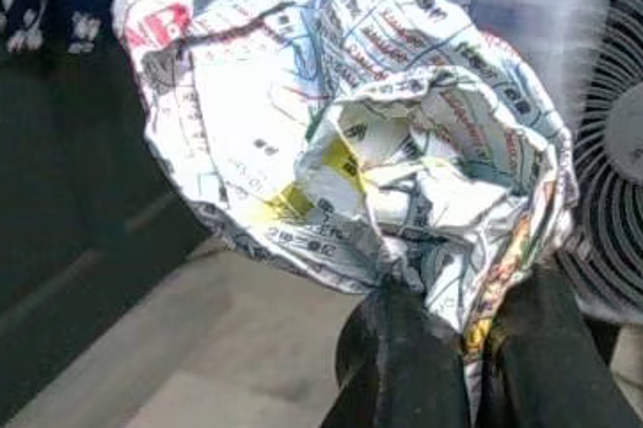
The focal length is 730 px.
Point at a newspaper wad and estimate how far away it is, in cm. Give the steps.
Pixel: (361, 139)
Opposite edges: (188, 203), (520, 58)
Apparent size = √((520 - 188)² + (203 - 58)²) = 362 px
Physical size ≈ 4.9 cm
Distance = focal length × physical size / apparent size = 730 × 4.9 / 362 = 9.9 cm
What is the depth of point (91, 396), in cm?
109.0
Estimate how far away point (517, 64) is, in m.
0.09
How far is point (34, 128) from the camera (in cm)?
96.8
